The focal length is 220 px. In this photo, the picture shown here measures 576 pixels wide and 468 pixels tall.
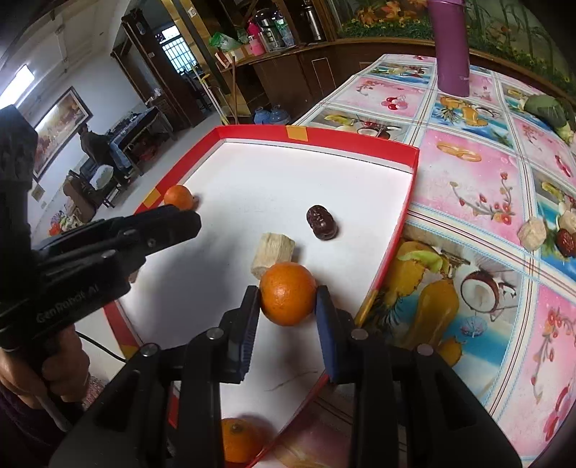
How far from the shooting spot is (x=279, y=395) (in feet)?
0.355

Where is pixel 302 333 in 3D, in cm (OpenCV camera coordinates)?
(1.1, 5.9, 12.6)

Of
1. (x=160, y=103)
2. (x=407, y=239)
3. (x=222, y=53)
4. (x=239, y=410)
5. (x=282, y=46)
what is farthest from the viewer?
(x=160, y=103)

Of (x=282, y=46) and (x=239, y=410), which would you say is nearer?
(x=239, y=410)

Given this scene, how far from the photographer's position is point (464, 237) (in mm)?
124

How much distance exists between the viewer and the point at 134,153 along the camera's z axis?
2990 mm

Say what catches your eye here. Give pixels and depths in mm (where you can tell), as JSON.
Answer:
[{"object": "orange", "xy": [288, 293], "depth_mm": 108}, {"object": "green vegetable", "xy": [547, 110]}, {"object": "dark red date", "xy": [321, 222], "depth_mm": 148}, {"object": "purple bottle", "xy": [450, 47]}, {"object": "red-rimmed white tray", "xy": [407, 209]}]

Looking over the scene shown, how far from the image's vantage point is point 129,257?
0.083 meters

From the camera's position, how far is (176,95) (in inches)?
103.26

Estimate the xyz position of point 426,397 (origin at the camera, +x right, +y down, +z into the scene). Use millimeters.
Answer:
(42, 48, 43)

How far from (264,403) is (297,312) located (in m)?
0.066

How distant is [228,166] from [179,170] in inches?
2.71

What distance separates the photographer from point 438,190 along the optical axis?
0.504ft

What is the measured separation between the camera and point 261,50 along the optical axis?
3.900ft

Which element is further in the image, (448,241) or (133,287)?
(133,287)

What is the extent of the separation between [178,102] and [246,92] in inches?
73.97

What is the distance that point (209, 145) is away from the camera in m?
0.275

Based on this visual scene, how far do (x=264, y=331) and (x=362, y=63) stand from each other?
1412mm
